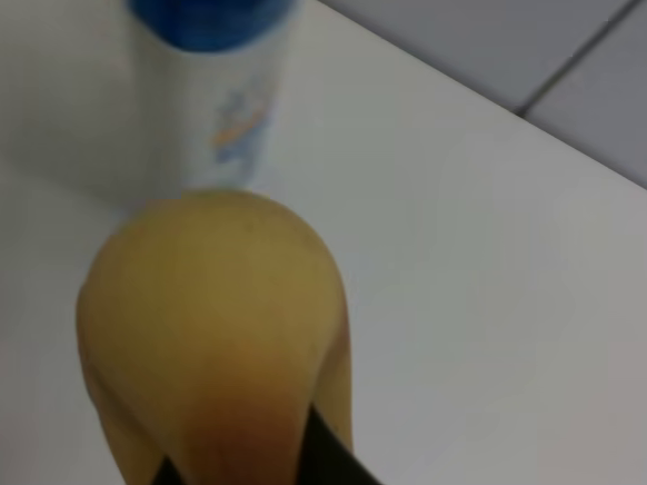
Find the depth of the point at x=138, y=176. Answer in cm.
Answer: Roughly 30.8 centimetres.
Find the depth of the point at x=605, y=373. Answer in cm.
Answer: Roughly 31.8 centimetres.
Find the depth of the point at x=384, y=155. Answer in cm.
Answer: Roughly 32.8 centimetres.
